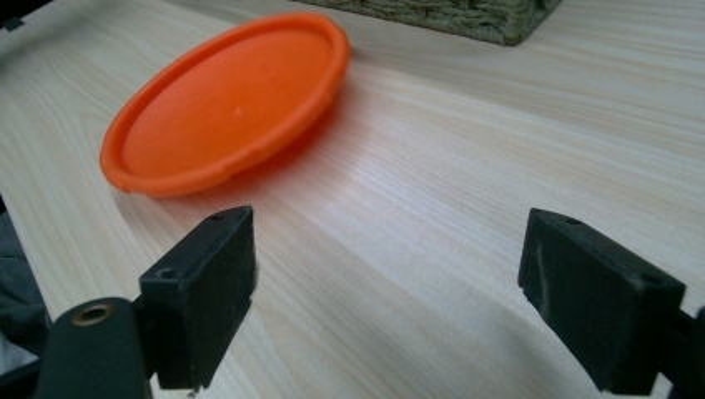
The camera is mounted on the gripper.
**Depth to pixel x=637, y=67, please.**
16.3 centimeters

**Tell me the distance from the viewpoint to pixel x=650, y=255.**
11.5 centimeters

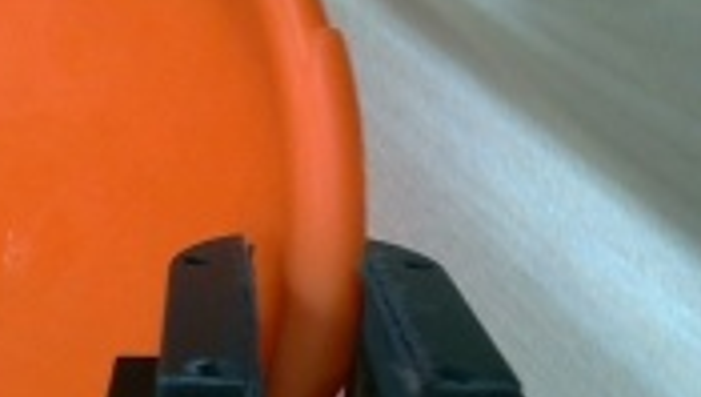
**Depth to pixel x=146, y=286, please.**
13.0 centimeters

**Tell me the distance from the viewpoint to pixel x=462, y=6.**
16.6 centimeters

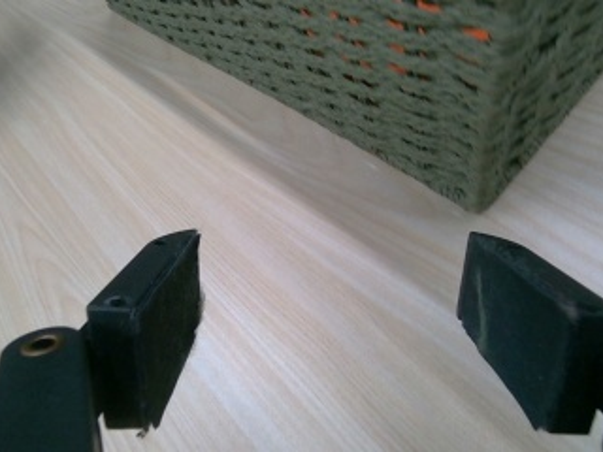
**Depth to pixel x=206, y=245, please.**
23.0 centimeters

**Tell me the distance from the viewpoint to pixel x=509, y=373.**
8.3 centimeters

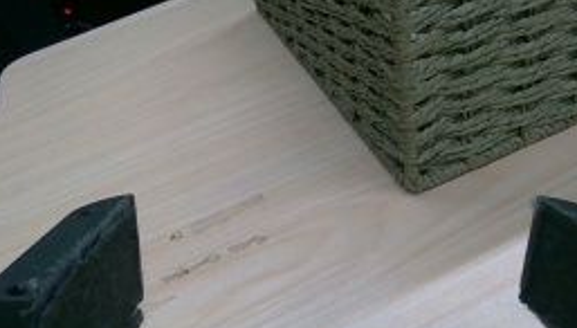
**Depth to pixel x=250, y=243, please.**
23.0 centimeters

**Tell me the distance from the viewpoint to pixel x=261, y=192.**
25.4 centimeters

